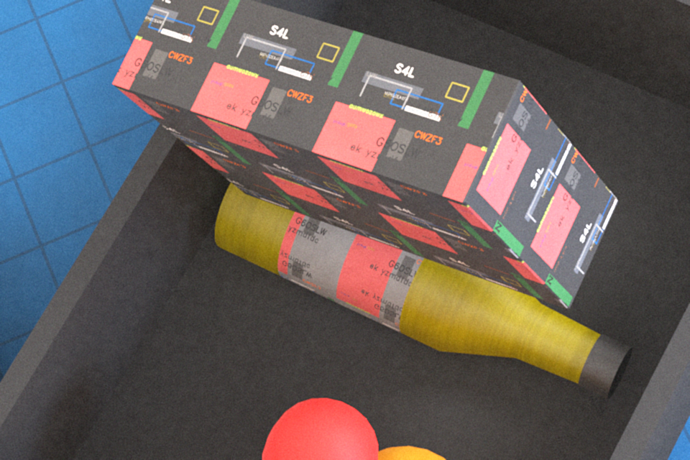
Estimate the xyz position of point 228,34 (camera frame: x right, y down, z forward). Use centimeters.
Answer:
(-5.5, -9.3, 103.6)

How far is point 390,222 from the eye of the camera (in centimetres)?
106.8

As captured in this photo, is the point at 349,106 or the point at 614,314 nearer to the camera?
the point at 349,106

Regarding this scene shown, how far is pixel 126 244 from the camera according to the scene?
1127mm

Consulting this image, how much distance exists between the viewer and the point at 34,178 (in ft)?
4.15

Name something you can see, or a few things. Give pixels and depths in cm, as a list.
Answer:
- bottle [417,293]: 114.8 cm

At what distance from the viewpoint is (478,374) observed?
1186 mm

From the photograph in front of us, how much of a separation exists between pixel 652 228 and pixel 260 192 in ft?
0.73

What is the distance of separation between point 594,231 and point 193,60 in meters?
0.21

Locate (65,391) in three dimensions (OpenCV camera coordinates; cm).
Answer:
(-14.6, 8.4, 113.6)

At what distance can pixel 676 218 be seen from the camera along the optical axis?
47.65 inches

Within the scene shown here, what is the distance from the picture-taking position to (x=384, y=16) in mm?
1279

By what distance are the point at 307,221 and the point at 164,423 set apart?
0.14 metres

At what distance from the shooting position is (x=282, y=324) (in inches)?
47.60

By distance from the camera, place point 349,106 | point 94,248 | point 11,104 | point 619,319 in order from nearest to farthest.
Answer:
1. point 349,106
2. point 94,248
3. point 619,319
4. point 11,104

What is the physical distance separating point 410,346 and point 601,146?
6.28 inches

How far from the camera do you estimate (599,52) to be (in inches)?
48.39

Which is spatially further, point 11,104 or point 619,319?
point 11,104
